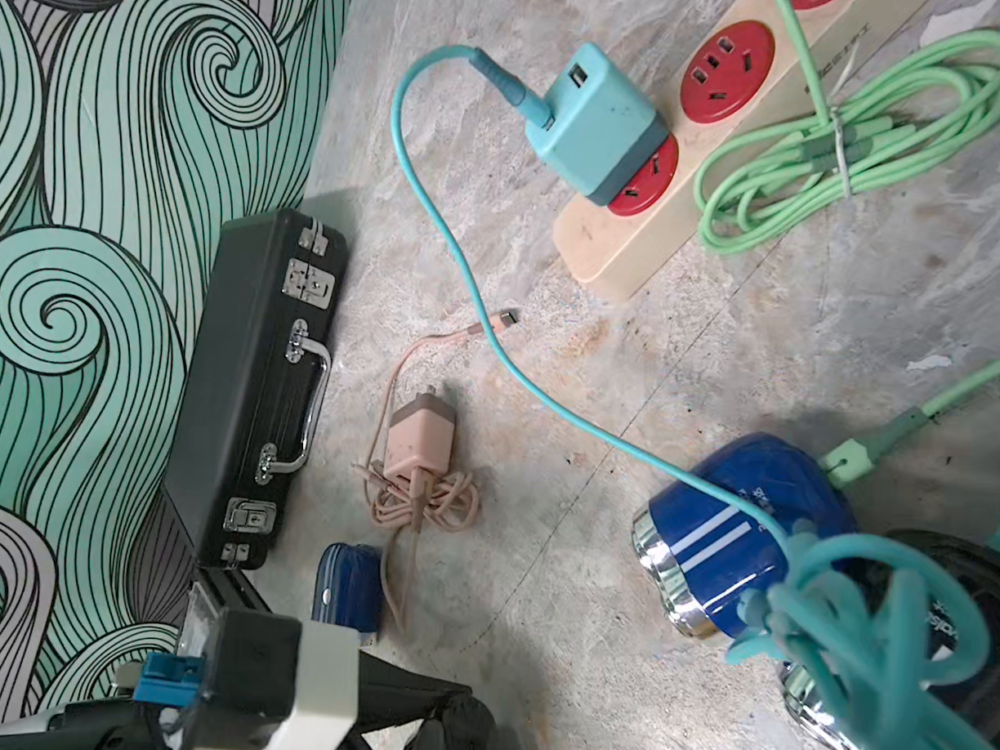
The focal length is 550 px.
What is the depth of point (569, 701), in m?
0.263
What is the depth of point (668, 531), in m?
0.206
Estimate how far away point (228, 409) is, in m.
0.472
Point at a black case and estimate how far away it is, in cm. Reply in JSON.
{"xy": [260, 359], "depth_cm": 46.5}
